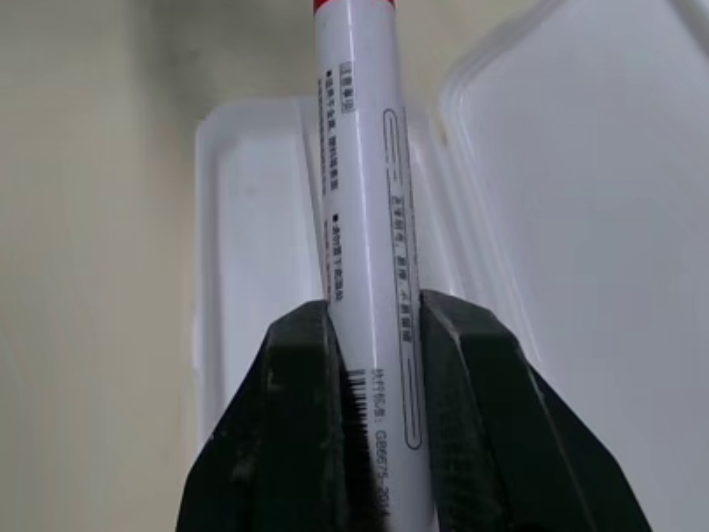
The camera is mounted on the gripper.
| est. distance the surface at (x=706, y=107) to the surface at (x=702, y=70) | 0.4 inches |
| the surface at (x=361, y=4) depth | 4.4 inches |
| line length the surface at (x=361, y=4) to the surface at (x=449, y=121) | 5.4 inches |
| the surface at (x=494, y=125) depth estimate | 9.1 inches |
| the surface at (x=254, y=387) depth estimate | 2.9 inches |
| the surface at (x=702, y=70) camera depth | 7.0 inches |
